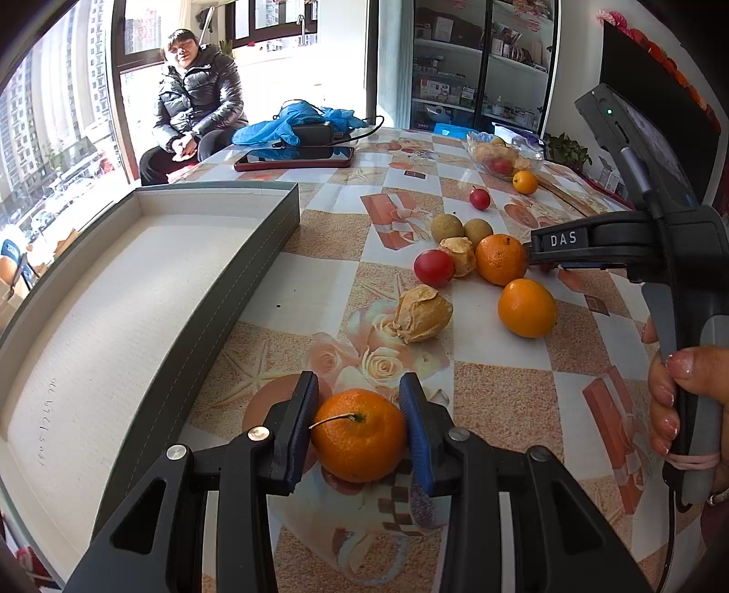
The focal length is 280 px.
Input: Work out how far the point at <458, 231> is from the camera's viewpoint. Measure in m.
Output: Around 0.189 m
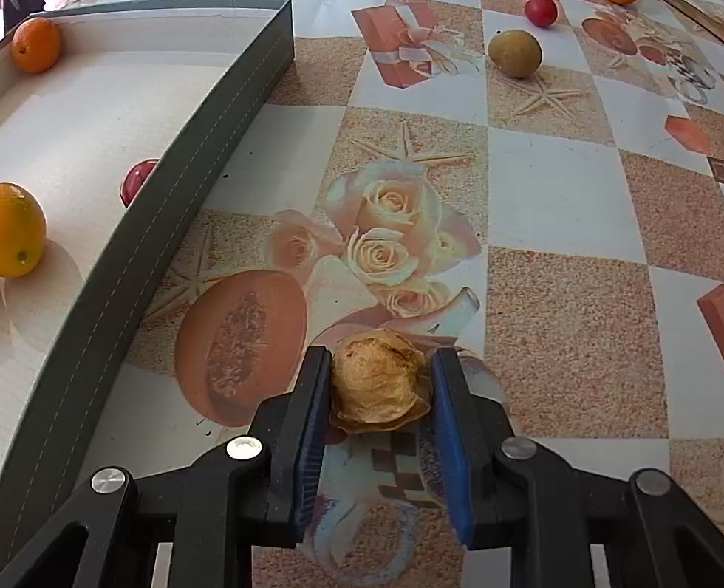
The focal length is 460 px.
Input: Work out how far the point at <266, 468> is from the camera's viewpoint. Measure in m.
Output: Around 0.076 m
